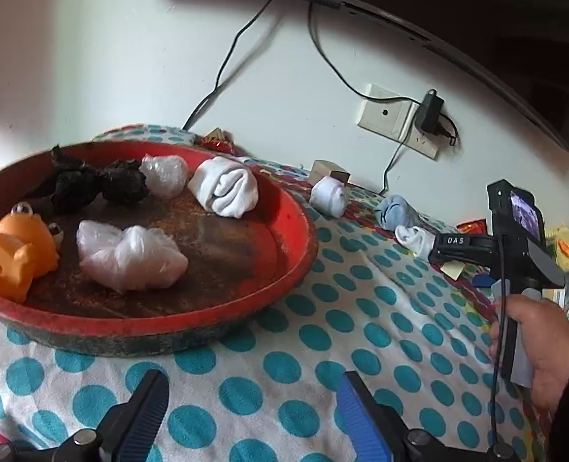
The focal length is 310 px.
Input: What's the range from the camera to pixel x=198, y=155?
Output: Close to 39.1 cm.
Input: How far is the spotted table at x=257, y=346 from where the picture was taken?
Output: 18.9 cm.
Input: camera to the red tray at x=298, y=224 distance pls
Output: Approximately 29.6 cm.
